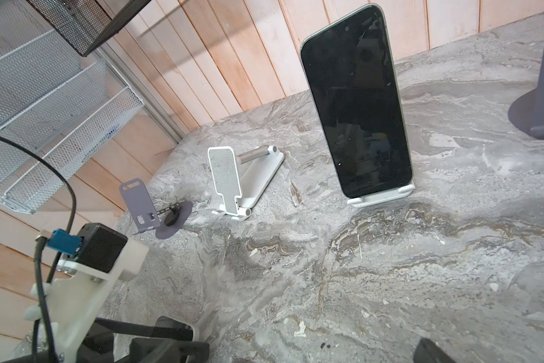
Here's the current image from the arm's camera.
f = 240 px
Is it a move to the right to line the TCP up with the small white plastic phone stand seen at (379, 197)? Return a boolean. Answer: True
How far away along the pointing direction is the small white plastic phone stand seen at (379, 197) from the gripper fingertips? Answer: ~6.8 in
